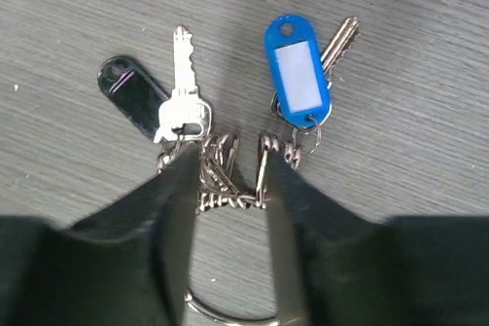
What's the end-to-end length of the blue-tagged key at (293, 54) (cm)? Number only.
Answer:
4.8
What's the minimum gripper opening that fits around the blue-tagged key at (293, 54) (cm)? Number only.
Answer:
2.1
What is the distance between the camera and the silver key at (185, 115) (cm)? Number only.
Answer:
18.0
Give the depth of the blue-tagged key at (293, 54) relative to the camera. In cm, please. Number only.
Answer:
15.9
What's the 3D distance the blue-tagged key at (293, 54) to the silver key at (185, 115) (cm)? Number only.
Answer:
5.8
